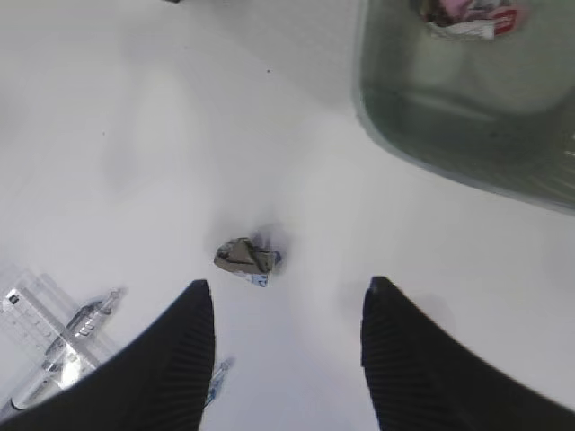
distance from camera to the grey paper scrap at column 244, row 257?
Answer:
about 253 mm
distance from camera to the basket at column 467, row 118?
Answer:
about 263 mm
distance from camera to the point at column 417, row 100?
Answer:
about 263 mm
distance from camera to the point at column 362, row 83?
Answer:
about 259 mm
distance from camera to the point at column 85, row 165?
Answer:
about 274 mm
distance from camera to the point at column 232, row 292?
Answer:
about 276 mm
